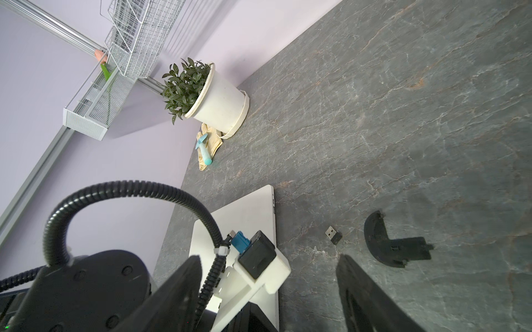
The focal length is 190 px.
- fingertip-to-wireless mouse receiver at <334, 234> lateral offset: right: 8.6cm
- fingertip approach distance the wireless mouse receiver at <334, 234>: 11.8cm
